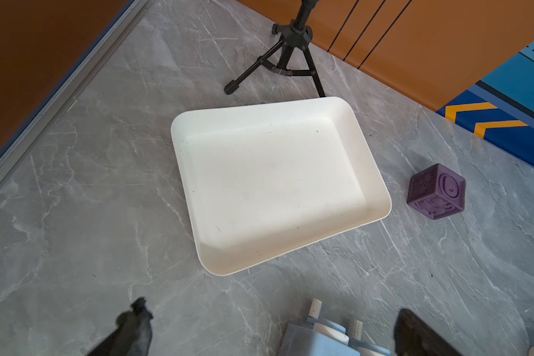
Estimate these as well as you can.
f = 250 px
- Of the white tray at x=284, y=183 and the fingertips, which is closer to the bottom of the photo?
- The fingertips
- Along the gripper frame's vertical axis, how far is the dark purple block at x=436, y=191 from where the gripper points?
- Down by 3.8 in
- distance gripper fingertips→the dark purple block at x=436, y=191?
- About 14.7 in
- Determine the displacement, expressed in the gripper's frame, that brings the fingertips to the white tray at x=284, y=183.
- Right by 0.5 in, then down by 3.1 in, then forward by 10.2 in
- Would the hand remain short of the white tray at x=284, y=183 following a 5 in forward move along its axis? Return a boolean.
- True
